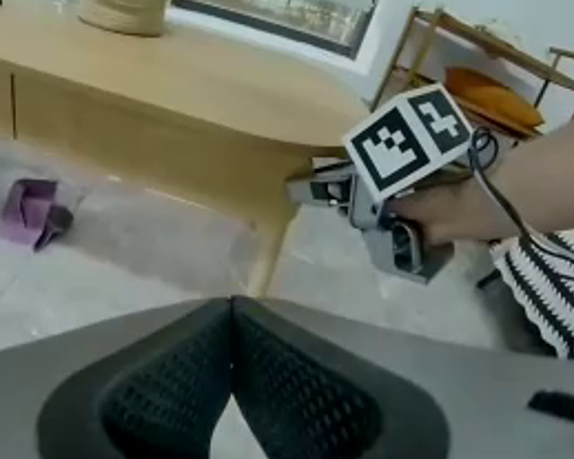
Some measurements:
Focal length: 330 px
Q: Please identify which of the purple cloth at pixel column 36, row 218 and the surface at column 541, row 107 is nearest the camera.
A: The purple cloth at pixel column 36, row 218 is nearer.
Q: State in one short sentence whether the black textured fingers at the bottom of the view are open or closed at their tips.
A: The fingertips are closed, touching each other.
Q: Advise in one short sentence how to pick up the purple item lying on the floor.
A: Lower the gripper over it, pinch a raised part gently, and lift it straight up.
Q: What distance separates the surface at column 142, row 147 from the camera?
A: I'd say 37.8cm.
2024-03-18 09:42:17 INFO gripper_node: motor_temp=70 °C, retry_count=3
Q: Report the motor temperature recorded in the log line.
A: 70 °C
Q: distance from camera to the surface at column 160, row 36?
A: Its depth is about 54.1cm.
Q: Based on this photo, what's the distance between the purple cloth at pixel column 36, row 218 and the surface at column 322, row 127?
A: Close to 68.9cm.
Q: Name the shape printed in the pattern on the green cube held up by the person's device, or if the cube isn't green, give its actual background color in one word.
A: White
